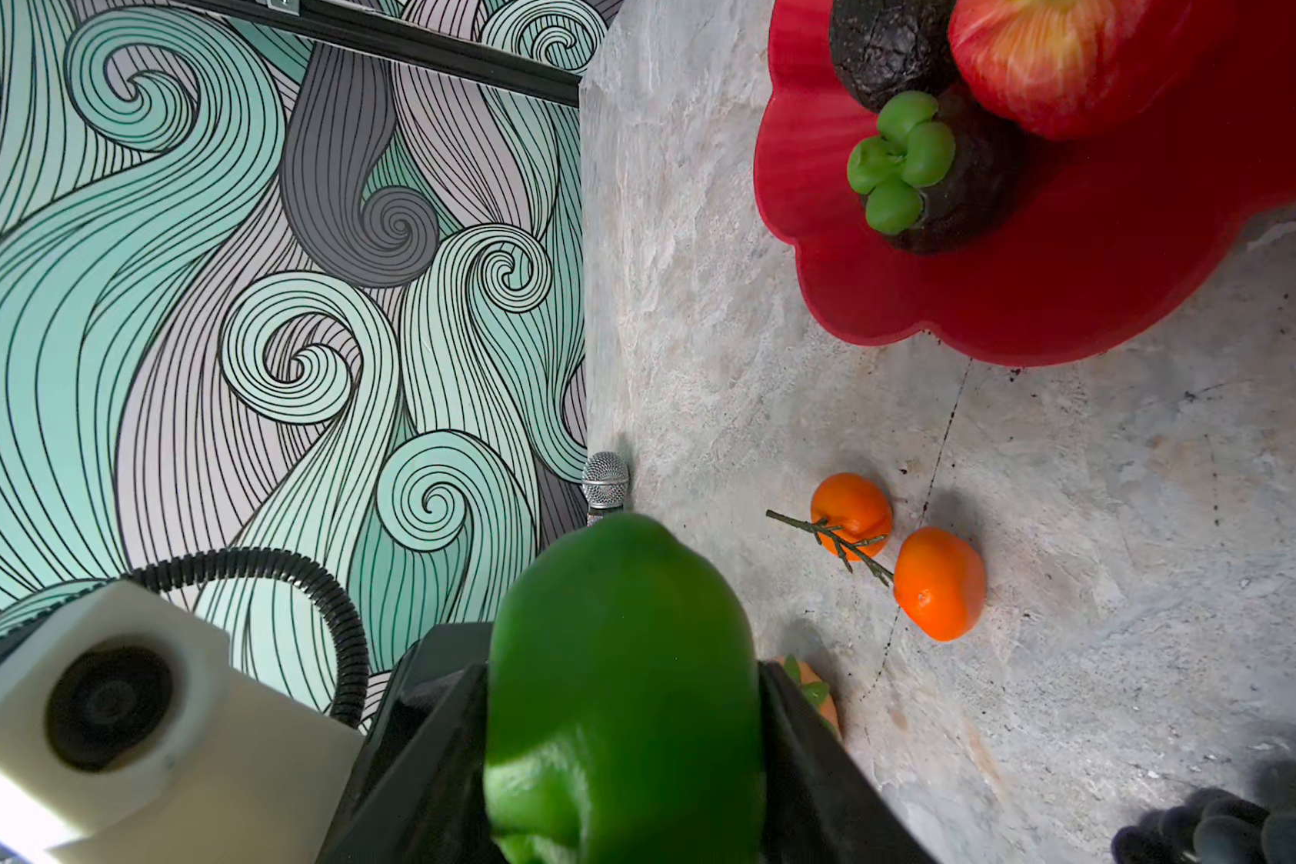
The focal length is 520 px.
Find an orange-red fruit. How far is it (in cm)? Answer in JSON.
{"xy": [940, 567], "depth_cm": 21.7}
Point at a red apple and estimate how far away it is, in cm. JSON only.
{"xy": [1084, 25], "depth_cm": 14.8}
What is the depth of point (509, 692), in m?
0.076
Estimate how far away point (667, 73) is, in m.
0.495
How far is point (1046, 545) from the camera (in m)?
0.211
